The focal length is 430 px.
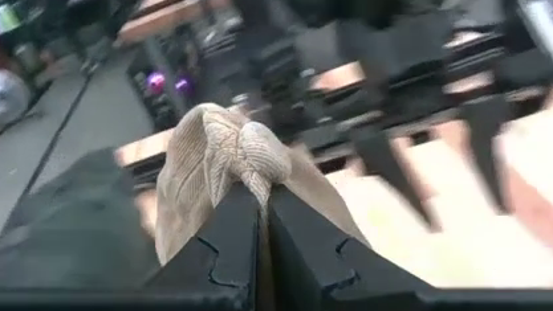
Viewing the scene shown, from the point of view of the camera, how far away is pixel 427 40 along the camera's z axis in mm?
329

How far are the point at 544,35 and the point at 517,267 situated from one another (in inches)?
14.42

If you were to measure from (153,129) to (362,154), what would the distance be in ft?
8.05

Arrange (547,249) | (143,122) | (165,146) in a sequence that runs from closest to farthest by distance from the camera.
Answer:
(547,249) → (165,146) → (143,122)

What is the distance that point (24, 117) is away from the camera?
3.76 m

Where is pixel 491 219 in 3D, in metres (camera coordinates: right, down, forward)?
(0.219, 0.065, 0.477)

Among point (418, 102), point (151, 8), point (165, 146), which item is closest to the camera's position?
point (418, 102)

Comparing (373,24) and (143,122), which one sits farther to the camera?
(143,122)

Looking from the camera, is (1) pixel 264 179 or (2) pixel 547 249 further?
(2) pixel 547 249

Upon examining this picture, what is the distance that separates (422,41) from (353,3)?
0.06 metres

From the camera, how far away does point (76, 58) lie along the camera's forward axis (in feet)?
13.05

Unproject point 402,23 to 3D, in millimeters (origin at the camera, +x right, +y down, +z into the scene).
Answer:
(95, -102, 336)

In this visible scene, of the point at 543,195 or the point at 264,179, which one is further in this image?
the point at 543,195

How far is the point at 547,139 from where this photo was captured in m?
0.54

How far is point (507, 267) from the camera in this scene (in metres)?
0.43

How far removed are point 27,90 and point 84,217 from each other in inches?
157.58

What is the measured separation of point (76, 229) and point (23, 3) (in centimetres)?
409.7

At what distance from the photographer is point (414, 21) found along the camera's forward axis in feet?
1.10

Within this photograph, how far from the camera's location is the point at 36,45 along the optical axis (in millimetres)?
3785

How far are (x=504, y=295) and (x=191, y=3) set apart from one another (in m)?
1.96

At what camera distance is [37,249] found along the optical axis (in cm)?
34.6

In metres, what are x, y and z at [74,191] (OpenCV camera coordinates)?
(-0.195, 0.035, 0.396)

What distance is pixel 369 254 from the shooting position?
72mm
